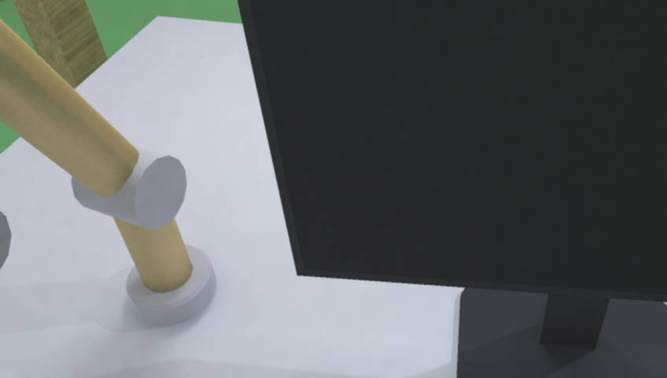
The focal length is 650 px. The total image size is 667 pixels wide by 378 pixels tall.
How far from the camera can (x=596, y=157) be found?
488mm

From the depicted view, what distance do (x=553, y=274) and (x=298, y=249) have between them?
0.774 feet

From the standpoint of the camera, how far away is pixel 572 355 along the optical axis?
25.87 inches

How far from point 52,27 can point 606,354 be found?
2.311 metres

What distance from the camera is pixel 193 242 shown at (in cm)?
84.8

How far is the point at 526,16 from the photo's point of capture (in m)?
0.424

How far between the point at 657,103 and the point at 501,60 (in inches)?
4.45

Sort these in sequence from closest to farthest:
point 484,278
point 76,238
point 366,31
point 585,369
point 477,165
point 366,31 → point 477,165 → point 484,278 → point 585,369 → point 76,238

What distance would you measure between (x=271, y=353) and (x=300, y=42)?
1.237ft

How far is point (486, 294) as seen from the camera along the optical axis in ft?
2.380

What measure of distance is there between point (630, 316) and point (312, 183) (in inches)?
15.02

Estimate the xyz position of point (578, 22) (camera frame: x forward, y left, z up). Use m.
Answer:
(0.420, -0.159, 0.108)

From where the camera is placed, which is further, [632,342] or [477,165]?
[632,342]

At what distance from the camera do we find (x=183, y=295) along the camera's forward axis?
73.7 centimetres

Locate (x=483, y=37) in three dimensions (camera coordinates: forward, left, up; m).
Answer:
(0.439, -0.102, 0.103)

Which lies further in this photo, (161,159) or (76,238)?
(76,238)

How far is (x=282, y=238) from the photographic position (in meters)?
0.838

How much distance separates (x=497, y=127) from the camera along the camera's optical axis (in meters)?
0.486

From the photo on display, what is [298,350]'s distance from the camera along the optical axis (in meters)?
0.707

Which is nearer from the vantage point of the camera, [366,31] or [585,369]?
[366,31]

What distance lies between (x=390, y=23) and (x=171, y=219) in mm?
346

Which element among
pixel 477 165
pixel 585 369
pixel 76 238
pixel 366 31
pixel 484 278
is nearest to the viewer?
pixel 366 31

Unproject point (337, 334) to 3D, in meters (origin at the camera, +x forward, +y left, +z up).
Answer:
(0.718, -0.005, -0.161)
